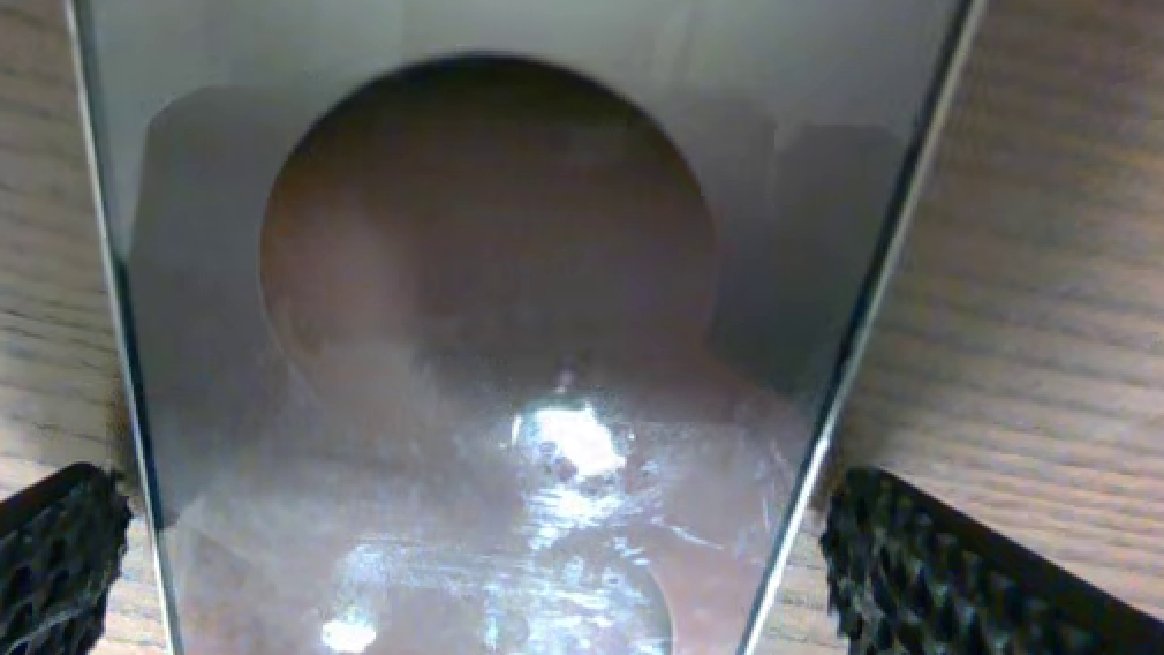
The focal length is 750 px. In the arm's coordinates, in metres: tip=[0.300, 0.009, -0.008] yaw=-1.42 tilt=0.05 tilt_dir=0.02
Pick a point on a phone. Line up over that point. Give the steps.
Phone: pixel (517, 77)
Where the gripper would land: (473, 512)
Gap right in the picture ≈ 0.003 m
Gap up in the picture ≈ 0.056 m
Picture right, in the arm's axes = (cos(yaw), sin(yaw)) = (cos(-1.42), sin(-1.42)) = (0.150, -0.989)
Picture up, in the arm's axes = (-sin(yaw), cos(yaw)) = (0.989, 0.150)
Move = gap right × picture right + gap up × picture up = 0.003 × (0.150, -0.989) + 0.056 × (0.989, 0.150) = (0.056, 0.005) m
New position = tip + move = (0.300, 0.009) + (0.056, 0.005) = (0.356, 0.014) m
Length of the move = √(0.056² + 0.005²) = 0.056 m
Lined up before the move (within 0.02 m)? 0.056 ≥ 0.02, so no
